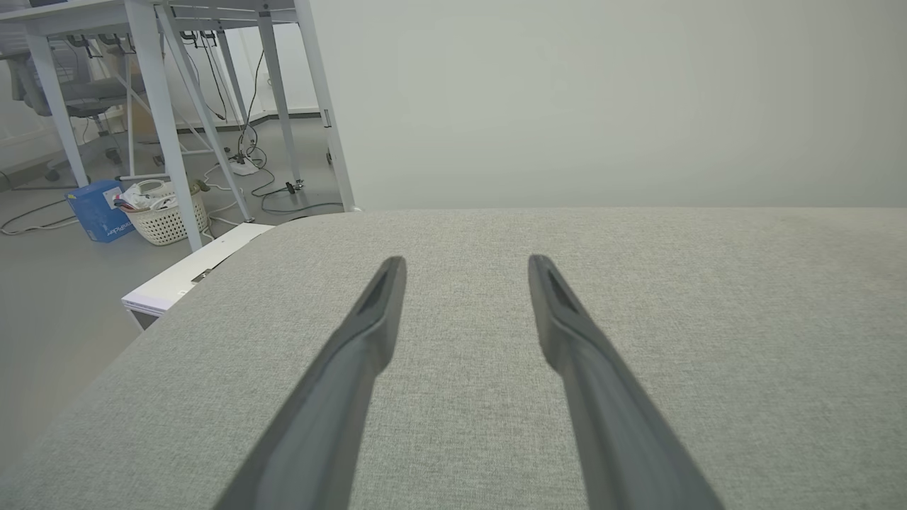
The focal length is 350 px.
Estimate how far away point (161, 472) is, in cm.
20.4
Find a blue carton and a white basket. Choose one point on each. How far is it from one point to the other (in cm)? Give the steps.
Blue carton: pixel (95, 209), depth: about 125.5 cm
White basket: pixel (166, 212), depth: about 120.4 cm
Offset across the image: about 34.1 cm
Depth offset = 125.5 - 120.4 = 5.1 cm
Straight-line distance = sqrt(offset across the image^2 + depth offset^2) = sqrt(34.1^2 + 5.1^2) = 34.5 cm
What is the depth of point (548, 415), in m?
0.215
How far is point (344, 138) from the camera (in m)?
0.711
